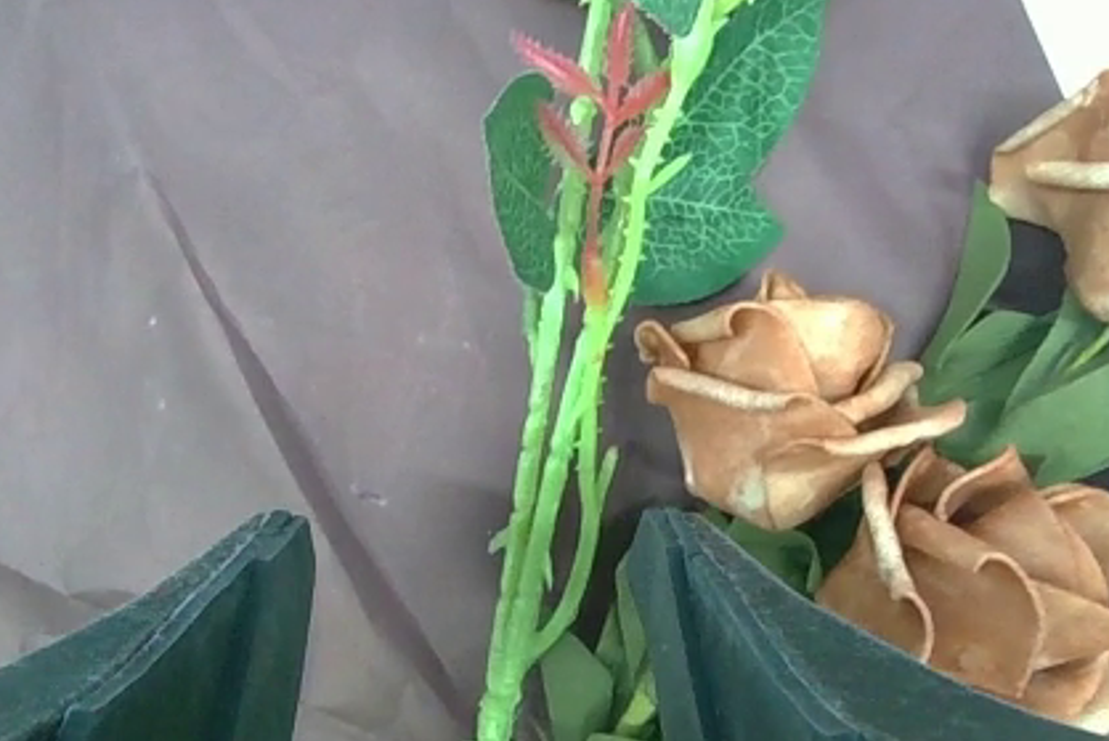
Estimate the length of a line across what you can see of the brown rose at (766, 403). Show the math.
True size ≈ 3.5 cm
Edges: (680, 442), (886, 350)
Size in pixels = √((886 − 680)² + (442 − 350)²) = 226 px
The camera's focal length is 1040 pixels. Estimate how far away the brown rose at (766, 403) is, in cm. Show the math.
Distance = focal length × true size ÷ size in pixels = 1040 × 3.5 ÷ 226 = 16.1 cm
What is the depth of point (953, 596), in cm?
14.9
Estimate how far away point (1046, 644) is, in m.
0.15
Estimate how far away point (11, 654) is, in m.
0.21
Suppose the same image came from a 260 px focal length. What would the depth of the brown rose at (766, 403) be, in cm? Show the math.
Distance = focal length × true size ÷ size in pixels = 260 × 3.5 ÷ 226 = 4.0 cm
